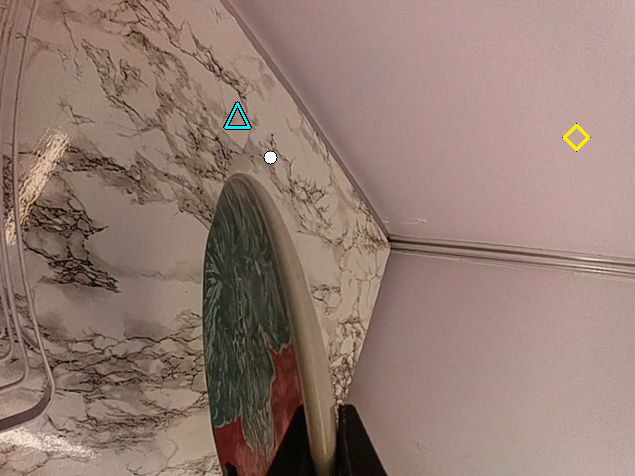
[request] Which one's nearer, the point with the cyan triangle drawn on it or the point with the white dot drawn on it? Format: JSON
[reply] {"answer": "point with the cyan triangle drawn on it"}
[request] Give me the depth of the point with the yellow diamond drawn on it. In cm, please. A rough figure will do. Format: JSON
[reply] {"answer_cm": 34}
